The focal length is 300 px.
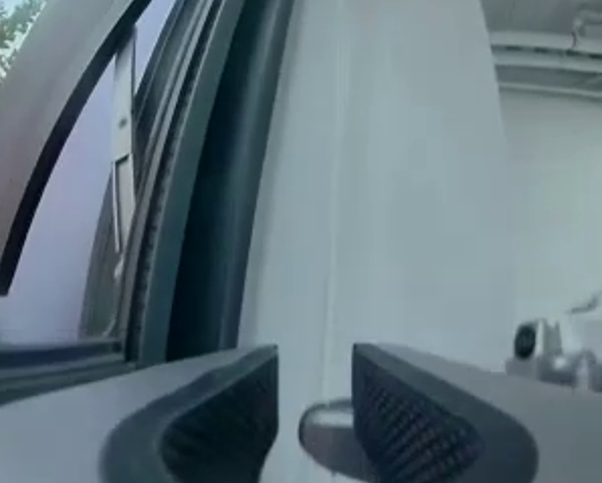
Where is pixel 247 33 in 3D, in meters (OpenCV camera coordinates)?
(-0.061, -0.225, 0.282)

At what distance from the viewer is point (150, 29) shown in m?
0.316

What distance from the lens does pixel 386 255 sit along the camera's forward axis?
0.251 meters

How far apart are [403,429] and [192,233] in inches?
8.77

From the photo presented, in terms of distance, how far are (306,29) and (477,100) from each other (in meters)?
0.215

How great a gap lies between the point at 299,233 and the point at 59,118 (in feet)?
0.983

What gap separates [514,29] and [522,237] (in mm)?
1374

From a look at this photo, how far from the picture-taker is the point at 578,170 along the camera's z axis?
4.862ft

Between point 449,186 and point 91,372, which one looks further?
point 449,186

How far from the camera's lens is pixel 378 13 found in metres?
0.285

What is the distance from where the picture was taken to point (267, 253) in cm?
28.0

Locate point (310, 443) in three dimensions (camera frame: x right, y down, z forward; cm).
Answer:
(0.3, 8.8, 12.2)

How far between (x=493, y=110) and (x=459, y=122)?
37 mm

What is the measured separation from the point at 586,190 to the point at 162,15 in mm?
2295

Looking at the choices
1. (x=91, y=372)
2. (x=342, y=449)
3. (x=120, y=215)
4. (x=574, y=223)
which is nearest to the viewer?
(x=342, y=449)

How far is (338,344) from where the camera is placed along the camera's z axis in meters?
0.252

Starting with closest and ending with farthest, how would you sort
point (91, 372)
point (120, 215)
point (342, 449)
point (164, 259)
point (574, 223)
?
1. point (342, 449)
2. point (91, 372)
3. point (164, 259)
4. point (120, 215)
5. point (574, 223)

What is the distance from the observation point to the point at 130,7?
283 millimetres

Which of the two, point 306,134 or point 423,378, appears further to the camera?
point 306,134

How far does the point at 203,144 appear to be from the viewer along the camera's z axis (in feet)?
0.884

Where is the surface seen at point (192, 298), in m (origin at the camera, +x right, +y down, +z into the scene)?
(-0.091, 0.049, 0.251)

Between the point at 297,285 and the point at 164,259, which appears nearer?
the point at 164,259

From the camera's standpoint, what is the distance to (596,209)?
4.690ft
